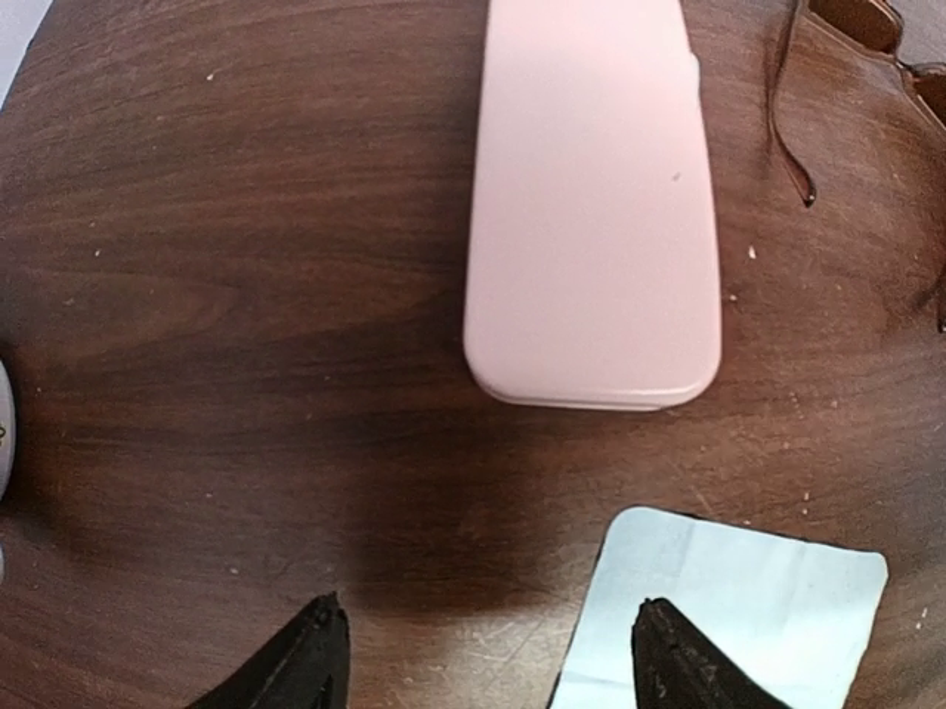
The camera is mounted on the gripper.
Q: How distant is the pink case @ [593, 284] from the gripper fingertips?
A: 86 millimeters, roughly.
